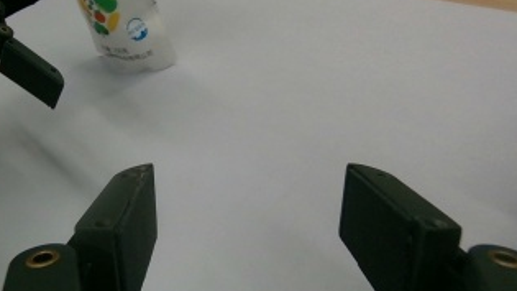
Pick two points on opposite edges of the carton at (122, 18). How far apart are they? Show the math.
True span ~ 6.0 cm
Edge pixels: (91, 30), (157, 7)
Span in pixels = sqrt((157 - 91)**2 + (30 - 7)**2) = 70 px
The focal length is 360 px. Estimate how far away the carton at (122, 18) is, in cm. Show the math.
Depth = focal length * true span / span in pixels = 360 * 6.0 / 70 = 30.9 cm
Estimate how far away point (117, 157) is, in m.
0.265
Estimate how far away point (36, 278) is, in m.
0.062
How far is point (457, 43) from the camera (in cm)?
27.9
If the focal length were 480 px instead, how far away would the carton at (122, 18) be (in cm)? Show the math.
Depth = focal length * true span / span in pixels = 480 * 6.0 / 70 = 41.1 cm
